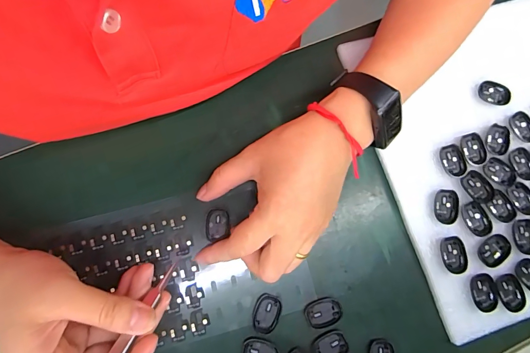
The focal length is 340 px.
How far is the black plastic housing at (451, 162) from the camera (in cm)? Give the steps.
Opposite edges: (447, 145), (459, 176)
True size ≈ 2.8 cm
Size in the image = √((459 − 447)² + (176 − 145)²) = 33 px
Depth = focal length × true size / size in the image = 340 × 2.8 / 33 = 28.8 cm
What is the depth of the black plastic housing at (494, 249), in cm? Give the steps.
Opposite edges: (482, 262), (506, 238)
True size ≈ 2.7 cm
Size in the image = √((506 − 482)² + (262 − 238)²) = 34 px
Depth = focal length × true size / size in the image = 340 × 2.7 / 34 = 27.0 cm
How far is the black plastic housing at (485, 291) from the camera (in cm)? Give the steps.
Opposite edges: (480, 274), (487, 312)
True size ≈ 3.1 cm
Size in the image = √((487 − 480)² + (312 − 274)²) = 39 px
Depth = focal length × true size / size in the image = 340 × 3.1 / 39 = 27.0 cm
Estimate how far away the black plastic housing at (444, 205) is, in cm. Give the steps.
Opposite edges: (446, 190), (446, 224)
True size ≈ 2.8 cm
Size in the image = 224 − 190 = 34 px
Depth = focal length × true size / size in the image = 340 × 2.8 / 34 = 28.0 cm
